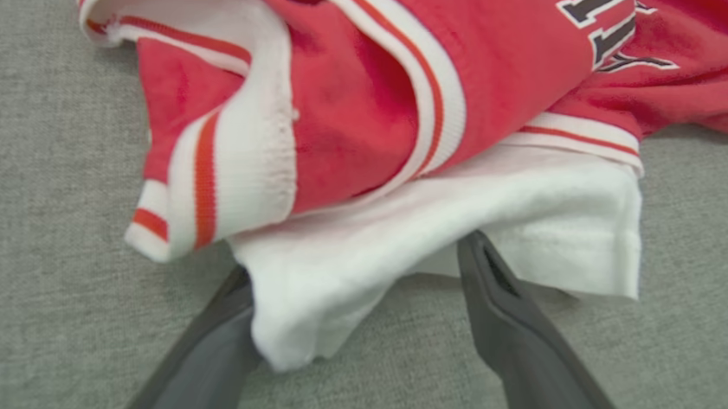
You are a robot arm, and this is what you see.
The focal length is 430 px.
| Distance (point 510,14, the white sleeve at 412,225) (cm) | 7.3 |
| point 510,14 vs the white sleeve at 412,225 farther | point 510,14 |
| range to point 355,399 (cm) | 10.3 |
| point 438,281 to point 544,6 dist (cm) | 9.3 |
